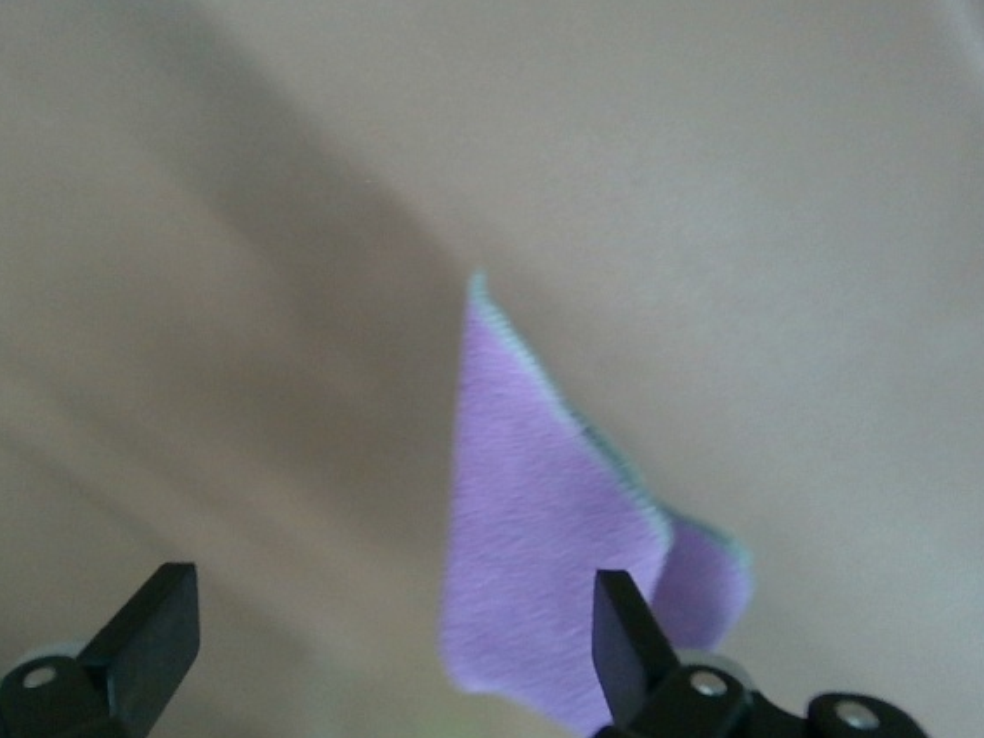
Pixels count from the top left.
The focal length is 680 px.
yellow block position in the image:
Not in frame
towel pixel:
column 547, row 535
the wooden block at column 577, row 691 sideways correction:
Not in the image
